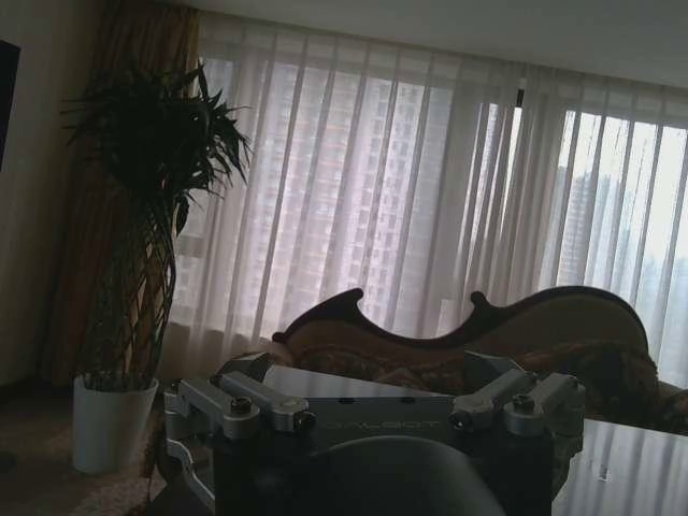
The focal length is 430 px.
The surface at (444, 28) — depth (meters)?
Roughly 2.142 m.
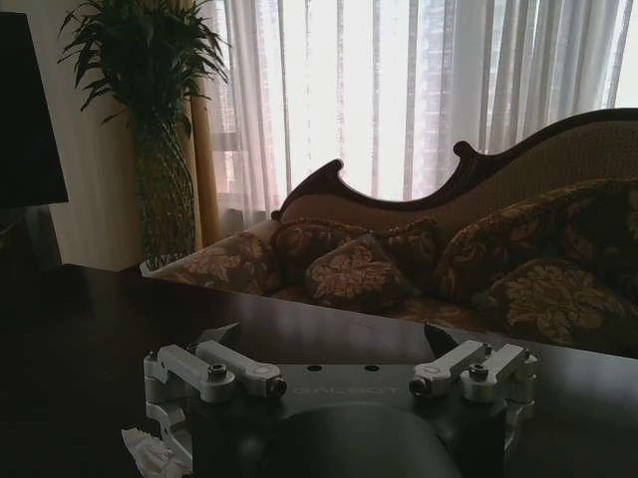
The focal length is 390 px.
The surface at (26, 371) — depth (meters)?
Roughly 0.438 m.
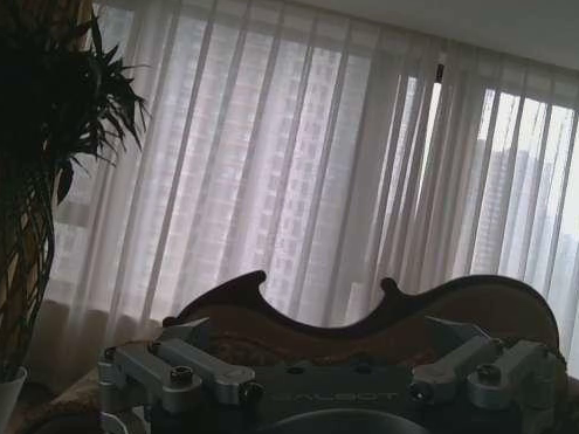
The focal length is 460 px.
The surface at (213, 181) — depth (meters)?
Roughly 2.501 m.
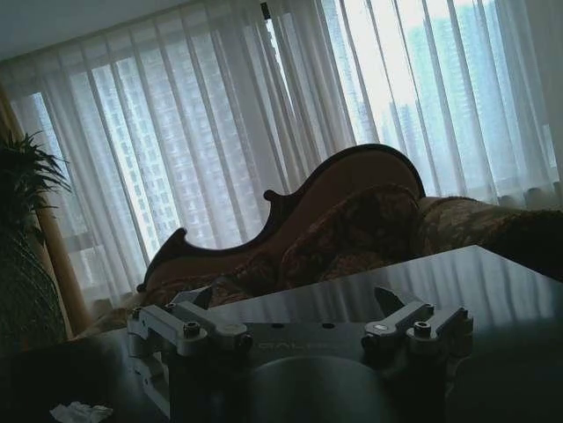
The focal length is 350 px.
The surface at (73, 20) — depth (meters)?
Roughly 2.066 m.
